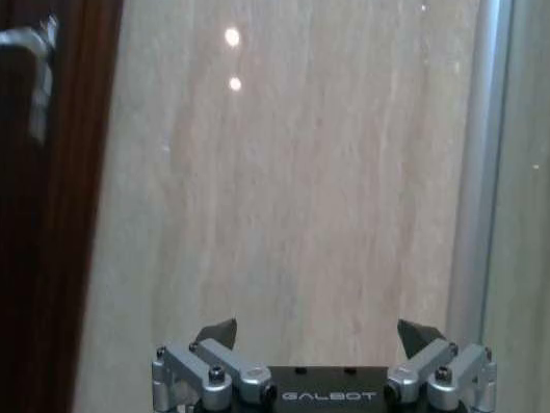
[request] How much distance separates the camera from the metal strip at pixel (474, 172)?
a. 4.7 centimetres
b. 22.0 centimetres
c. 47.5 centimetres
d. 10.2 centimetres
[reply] c.
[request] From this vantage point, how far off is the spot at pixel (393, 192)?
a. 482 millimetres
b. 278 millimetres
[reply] a.
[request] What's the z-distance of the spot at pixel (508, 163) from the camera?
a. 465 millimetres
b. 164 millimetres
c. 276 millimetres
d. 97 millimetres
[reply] a.
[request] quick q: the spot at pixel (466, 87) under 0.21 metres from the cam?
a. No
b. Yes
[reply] a.
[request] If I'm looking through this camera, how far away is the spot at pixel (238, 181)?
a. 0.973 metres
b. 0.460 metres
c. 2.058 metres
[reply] b.
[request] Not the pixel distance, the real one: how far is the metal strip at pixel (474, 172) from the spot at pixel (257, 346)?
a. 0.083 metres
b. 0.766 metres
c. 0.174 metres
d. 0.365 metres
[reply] d.
